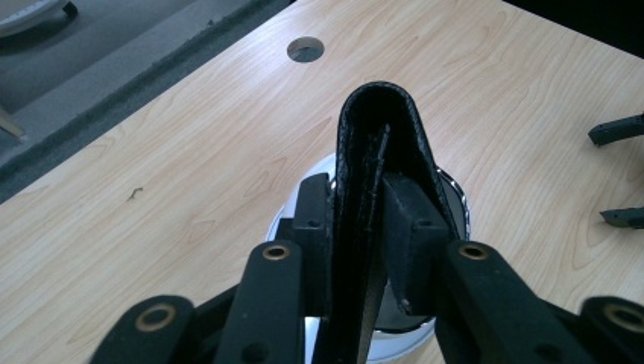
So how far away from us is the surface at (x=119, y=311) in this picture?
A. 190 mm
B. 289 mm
B. 289 mm

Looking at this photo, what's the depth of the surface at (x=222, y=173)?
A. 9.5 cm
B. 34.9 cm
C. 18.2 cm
B. 34.9 cm

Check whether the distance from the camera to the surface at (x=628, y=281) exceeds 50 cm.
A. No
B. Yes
A. No

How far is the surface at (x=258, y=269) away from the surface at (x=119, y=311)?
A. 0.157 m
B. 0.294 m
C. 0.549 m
B. 0.294 m

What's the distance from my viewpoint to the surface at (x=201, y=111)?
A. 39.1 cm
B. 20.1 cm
A. 39.1 cm

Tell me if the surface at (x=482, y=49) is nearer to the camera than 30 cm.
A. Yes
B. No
B. No

